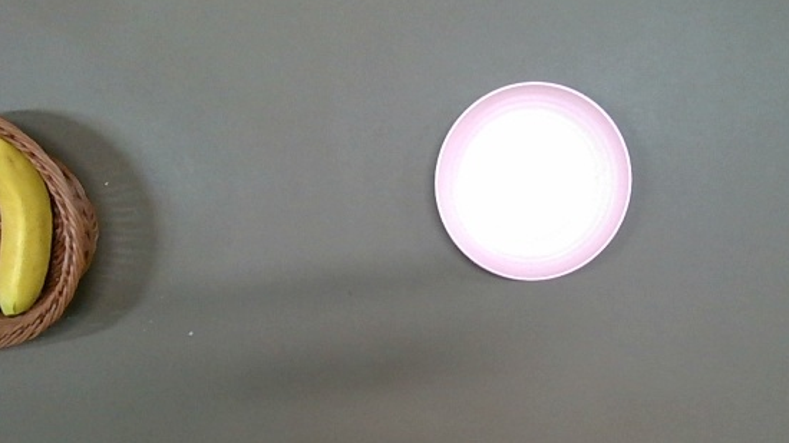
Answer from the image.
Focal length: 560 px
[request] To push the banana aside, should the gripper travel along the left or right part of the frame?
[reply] left
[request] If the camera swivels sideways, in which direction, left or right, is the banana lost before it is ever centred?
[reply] right
